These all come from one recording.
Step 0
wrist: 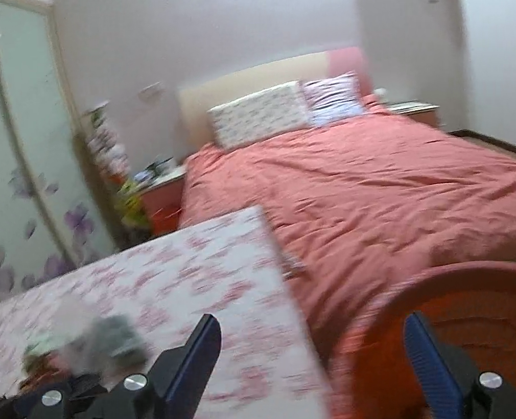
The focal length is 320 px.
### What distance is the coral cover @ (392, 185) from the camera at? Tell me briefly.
3.5 feet or so.

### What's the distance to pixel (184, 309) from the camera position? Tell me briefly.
1.2 feet from the camera.

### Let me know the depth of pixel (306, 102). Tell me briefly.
It's about 7.3 feet away.

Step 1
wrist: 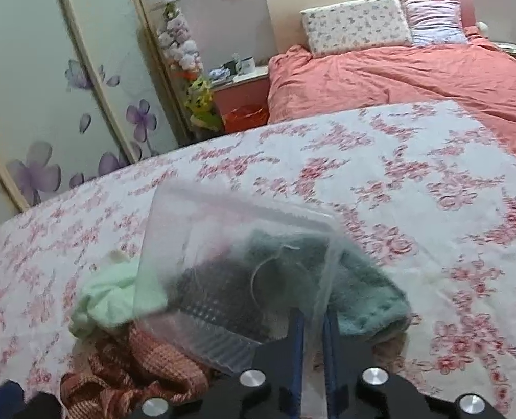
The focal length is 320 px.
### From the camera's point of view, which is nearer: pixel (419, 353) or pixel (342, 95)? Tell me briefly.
It's pixel (419, 353).

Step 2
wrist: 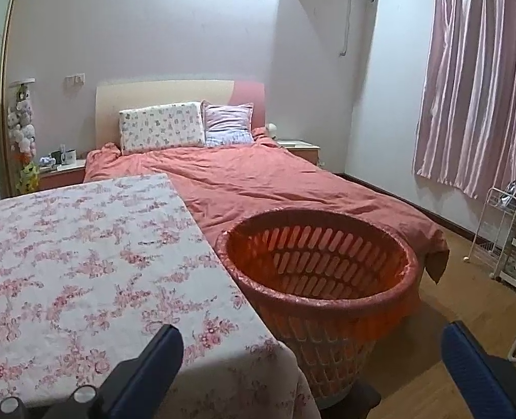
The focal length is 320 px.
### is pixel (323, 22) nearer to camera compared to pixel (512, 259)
no

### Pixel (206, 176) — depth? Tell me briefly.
5.5 feet.

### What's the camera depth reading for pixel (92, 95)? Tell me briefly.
7.2 feet.

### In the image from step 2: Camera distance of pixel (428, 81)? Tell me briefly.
Approximately 7.4 feet.

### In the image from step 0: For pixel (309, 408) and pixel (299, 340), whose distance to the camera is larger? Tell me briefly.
Pixel (299, 340) is farther.

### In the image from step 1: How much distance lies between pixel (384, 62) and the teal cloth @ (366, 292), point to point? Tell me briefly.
~5.6 feet

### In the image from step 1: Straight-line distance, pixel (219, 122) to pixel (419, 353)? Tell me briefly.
Best guess: 7.5 feet.

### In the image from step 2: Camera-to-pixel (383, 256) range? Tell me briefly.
Roughly 1.5 feet.

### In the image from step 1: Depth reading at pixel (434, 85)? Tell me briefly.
The camera is 3.5 feet from pixel (434, 85).

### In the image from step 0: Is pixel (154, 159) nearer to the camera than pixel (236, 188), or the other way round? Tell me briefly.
That would be pixel (236, 188).

